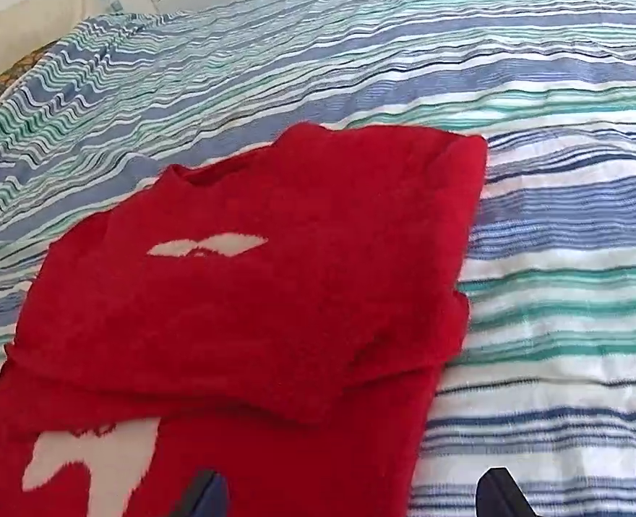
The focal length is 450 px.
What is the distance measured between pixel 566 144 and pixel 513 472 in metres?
0.213

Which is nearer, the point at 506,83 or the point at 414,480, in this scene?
the point at 414,480

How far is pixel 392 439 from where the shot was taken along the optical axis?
0.503 feet

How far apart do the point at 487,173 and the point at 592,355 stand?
137mm

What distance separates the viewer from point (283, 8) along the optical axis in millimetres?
1007

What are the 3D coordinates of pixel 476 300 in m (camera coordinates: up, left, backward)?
(-0.017, -0.072, -0.194)

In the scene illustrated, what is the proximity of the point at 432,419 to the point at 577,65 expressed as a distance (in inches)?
14.00

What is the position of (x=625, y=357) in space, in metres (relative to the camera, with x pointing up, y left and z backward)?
(-0.034, -0.124, -0.146)

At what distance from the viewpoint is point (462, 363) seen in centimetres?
17.3

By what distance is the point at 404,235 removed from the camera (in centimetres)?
23.3

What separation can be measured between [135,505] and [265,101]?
42.2cm

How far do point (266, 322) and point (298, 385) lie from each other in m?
0.046

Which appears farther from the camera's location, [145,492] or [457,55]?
[457,55]

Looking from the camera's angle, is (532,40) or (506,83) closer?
(506,83)

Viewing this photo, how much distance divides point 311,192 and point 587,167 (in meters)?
0.176

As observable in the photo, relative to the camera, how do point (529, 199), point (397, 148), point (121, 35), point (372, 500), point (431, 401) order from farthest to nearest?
point (121, 35), point (397, 148), point (529, 199), point (431, 401), point (372, 500)

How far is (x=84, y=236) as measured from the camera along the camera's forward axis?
0.409 m

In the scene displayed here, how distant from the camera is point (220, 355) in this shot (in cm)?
21.5

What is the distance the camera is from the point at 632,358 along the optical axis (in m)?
0.145

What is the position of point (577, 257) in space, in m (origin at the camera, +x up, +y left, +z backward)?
(0.006, -0.124, -0.190)

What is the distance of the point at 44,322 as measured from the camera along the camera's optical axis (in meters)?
0.320

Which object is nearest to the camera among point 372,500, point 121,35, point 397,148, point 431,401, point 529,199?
point 372,500

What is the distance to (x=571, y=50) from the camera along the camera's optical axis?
358mm
